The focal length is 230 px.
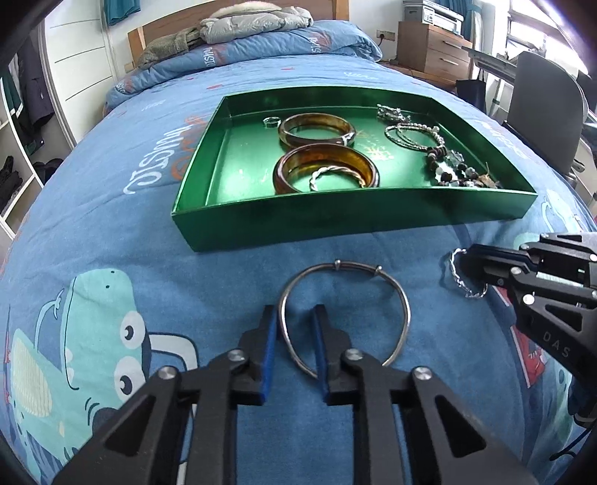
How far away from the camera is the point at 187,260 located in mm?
135

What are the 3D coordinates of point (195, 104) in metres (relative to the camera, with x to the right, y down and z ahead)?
(-0.192, -0.281, 0.343)

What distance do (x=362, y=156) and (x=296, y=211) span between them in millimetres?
84

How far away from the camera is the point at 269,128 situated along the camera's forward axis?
228mm

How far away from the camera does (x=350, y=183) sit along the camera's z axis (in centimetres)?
16.2

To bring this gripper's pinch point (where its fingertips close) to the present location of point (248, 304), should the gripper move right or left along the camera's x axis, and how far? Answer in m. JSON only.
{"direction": "left", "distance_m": 0.025}

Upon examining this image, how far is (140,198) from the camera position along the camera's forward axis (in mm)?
173

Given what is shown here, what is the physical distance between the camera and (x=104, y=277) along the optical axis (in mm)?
130

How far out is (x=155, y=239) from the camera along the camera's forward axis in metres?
0.146

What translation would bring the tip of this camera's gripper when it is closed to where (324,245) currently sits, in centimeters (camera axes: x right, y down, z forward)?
(1.7, -3.8, 0.5)

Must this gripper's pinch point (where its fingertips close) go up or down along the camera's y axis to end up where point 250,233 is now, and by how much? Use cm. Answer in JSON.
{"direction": "up", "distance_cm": 4.5}

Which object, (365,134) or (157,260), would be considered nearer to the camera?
(157,260)

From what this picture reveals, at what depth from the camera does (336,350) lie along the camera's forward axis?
0.081 meters

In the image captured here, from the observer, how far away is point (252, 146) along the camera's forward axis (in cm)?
20.5

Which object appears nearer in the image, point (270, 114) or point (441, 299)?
point (441, 299)

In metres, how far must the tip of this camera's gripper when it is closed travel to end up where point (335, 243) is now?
0.046

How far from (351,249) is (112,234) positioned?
194mm

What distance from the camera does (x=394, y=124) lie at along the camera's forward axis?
23.2 cm

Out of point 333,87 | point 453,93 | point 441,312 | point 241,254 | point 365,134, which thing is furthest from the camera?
point 453,93

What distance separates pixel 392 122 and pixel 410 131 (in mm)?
26

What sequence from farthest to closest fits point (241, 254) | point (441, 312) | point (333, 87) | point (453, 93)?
point (453, 93) > point (333, 87) > point (241, 254) > point (441, 312)

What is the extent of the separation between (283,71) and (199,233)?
2.099 feet

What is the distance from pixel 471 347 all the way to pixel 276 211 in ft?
0.444

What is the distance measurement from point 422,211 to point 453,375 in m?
0.099

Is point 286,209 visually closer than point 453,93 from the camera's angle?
Yes

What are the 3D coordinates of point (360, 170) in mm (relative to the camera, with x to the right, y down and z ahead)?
(51, -62, 164)

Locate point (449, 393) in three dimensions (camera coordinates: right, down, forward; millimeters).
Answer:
(50, 46, 51)
